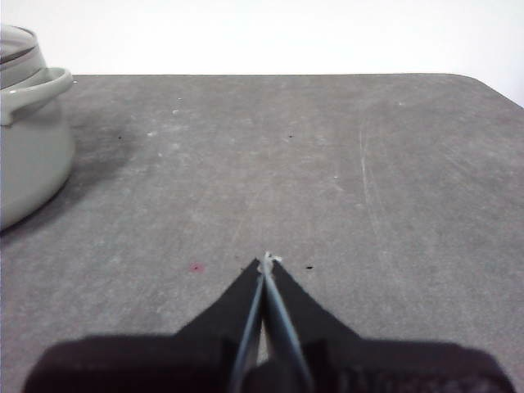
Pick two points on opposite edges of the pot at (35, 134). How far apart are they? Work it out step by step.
Actual size ≈ 14.5 cm
Opposite edges: (37, 42), (37, 207)
Apparent size = 207 - 42 = 165 px
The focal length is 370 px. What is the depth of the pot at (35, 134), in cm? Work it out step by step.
Depth = focal length · actual size / apparent size = 370 · 14.5 / 165 = 32.5 cm
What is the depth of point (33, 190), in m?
0.31
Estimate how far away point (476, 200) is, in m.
0.37
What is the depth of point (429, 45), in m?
0.69
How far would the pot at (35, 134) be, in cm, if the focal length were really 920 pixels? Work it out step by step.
Depth = focal length · actual size / apparent size = 920 · 14.5 / 165 = 80.8 cm
